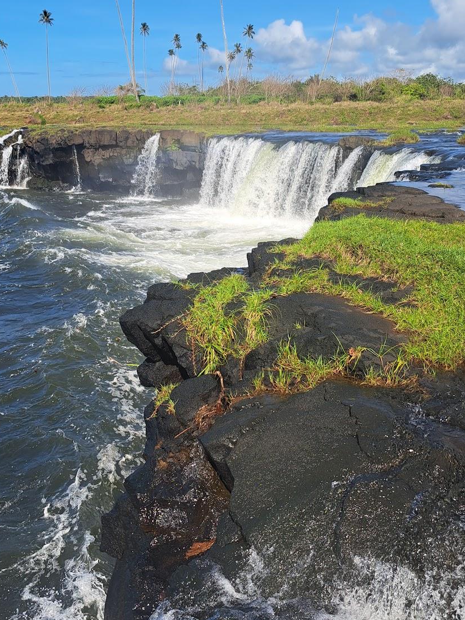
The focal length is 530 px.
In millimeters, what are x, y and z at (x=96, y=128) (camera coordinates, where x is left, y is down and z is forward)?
(7731, -10306, 29682)

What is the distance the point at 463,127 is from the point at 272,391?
97.8 feet

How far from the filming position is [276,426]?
180 inches

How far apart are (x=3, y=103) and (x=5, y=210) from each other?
4395 centimetres

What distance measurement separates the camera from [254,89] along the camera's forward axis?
58.6m

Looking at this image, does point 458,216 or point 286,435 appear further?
point 458,216

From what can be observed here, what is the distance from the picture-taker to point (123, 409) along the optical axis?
8.53m

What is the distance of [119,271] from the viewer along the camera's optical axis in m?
14.8

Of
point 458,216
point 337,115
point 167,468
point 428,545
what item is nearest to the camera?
point 428,545

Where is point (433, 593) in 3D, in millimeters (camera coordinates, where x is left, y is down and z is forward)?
(-1232, 1743, 3326)

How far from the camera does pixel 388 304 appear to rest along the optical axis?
20.9 feet

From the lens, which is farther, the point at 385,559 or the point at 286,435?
the point at 286,435

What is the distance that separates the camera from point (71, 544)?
232 inches

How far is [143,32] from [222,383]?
80.1m

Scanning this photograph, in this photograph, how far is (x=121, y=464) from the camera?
720 cm

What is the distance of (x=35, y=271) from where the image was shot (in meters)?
15.3

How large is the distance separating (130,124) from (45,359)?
29206 millimetres

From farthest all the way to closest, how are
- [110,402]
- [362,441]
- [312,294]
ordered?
[110,402] > [312,294] > [362,441]

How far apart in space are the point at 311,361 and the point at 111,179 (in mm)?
26345

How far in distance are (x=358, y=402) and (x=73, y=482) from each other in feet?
13.7

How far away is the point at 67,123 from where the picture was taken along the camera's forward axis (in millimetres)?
38639

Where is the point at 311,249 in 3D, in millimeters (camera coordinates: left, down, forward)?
(-1231, -949, 8434)

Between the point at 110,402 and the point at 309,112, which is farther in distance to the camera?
the point at 309,112
